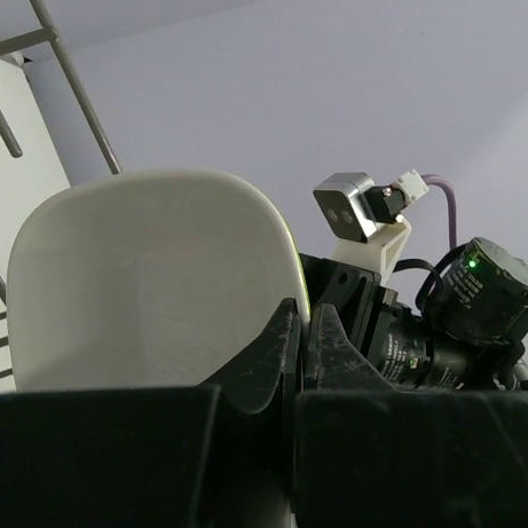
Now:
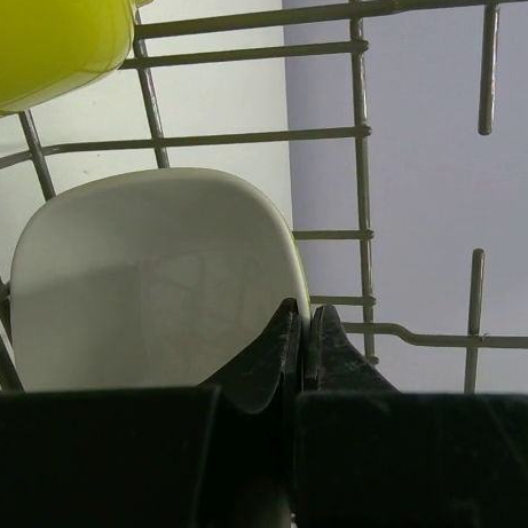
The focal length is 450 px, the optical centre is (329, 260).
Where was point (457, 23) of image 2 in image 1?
[208, 80]
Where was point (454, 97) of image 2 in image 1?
[228, 141]
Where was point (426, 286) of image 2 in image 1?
hidden
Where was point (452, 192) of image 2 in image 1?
hidden
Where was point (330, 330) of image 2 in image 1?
on the gripper
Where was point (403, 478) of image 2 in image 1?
on the gripper
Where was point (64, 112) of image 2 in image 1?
out of view
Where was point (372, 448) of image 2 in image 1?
on the gripper
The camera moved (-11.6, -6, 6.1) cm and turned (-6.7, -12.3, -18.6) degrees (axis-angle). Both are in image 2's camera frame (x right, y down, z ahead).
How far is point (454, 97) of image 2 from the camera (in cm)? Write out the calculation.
Match in image 1: (228, 141)
Lens distortion: small
Corrected for the turn = (228, 141) rotated by (6.7, 12.3, 18.6) degrees = (375, 74)
Disparity in x = 375 - 454 = -79 px
Pixels from centre = 375 - 329 = 46 px
Depth = (focal length × move right - pixels from centre × move ahead) / disparity = (450 × (-11.6) - 46 × 6.1) / (-79) = (-5220 - 280.6) / (-79) = -5500.6 / (-79) = 69.6 cm
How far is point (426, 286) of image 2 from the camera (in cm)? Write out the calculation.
Match in image 1: hidden, so can't triangulate
Depth by eye ≈ 77.4 cm
